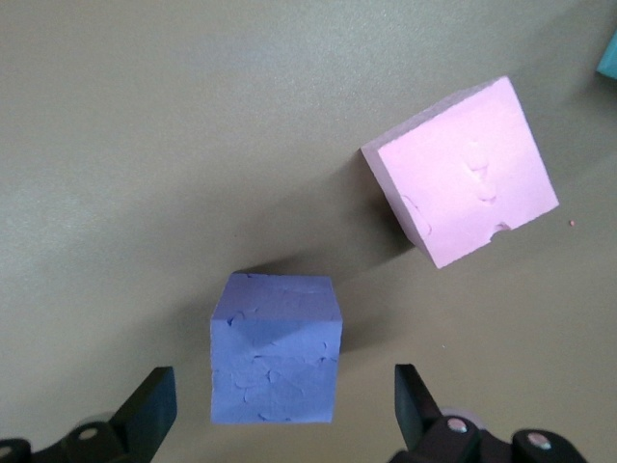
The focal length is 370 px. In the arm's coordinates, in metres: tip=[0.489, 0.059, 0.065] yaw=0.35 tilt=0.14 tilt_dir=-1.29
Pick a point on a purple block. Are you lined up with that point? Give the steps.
Purple block: at (275, 348)
Where the gripper would land: (287, 352)
Offset right in the picture ≈ -0.006 m
Offset up in the picture ≈ 0.002 m
Picture right, in the arm's axes = (cos(yaw), sin(yaw)) = (cos(0.35), sin(0.35)) = (0.939, 0.343)
Picture up, in the arm's axes = (-sin(yaw), cos(yaw)) = (-0.343, 0.939)
Move = offset right · picture right + offset up · picture up = -0.006 · (0.939, 0.343) + 0.002 · (-0.343, 0.939) = (-0.006, 0.000) m
Target = tip + move = (0.489, 0.059) + (-0.006, 0.000) = (0.483, 0.059) m
Length of the move = √((-0.006)² + 0.000²) = 0.006 m
Lined up (within 0.02 m)? 0.006 < 0.02, so yes
